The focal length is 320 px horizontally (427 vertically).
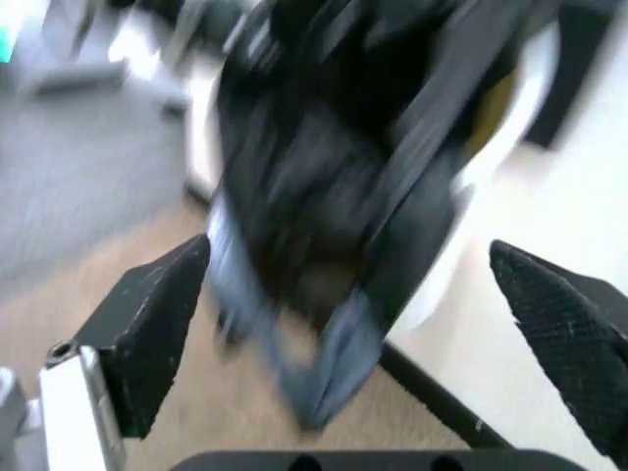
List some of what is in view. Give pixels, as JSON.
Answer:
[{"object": "bin", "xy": [496, 127]}, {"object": "bag", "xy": [324, 196]}]

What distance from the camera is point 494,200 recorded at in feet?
1.444

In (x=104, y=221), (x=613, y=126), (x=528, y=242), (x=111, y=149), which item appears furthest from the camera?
(x=111, y=149)

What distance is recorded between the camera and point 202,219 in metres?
0.805

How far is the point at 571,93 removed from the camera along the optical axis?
343 mm

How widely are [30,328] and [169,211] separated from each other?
0.331 meters

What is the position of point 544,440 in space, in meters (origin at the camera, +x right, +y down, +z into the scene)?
(0.369, 0.241, 0.495)

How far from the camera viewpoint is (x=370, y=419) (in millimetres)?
564

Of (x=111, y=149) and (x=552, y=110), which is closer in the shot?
(x=552, y=110)

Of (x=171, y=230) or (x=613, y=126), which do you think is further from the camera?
(x=171, y=230)

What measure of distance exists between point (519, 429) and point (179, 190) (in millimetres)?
838

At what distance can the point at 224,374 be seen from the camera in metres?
0.552

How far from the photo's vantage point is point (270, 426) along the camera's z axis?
0.513 metres

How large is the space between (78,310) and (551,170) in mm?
747

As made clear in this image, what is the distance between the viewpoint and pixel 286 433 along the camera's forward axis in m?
0.515

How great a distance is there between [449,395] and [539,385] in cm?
14.7

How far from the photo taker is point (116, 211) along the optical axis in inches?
29.08

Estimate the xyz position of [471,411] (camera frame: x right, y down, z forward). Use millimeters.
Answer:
(290, 236, 566)
